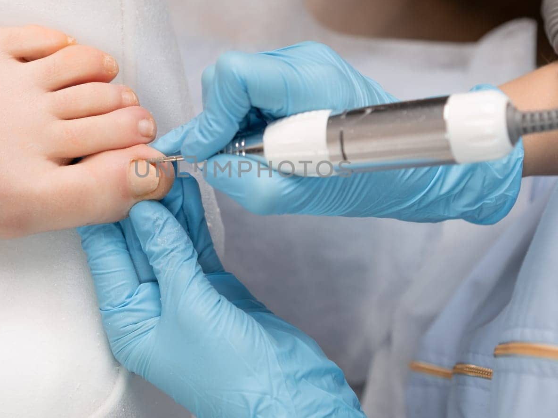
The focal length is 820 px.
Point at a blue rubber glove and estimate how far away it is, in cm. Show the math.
Position in the image: (330, 196)
Edge pixels: (204, 102), (511, 205)
Size in the image = √((511 − 204)² + (205 − 102)²) = 324 px
Physical size ≈ 16.0 cm
Distance = focal length × physical size ÷ size in the image = 820 × 16.0 ÷ 324 = 40.5 cm
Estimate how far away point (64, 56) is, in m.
0.430
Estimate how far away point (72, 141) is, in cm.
42.2
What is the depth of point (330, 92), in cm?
40.0
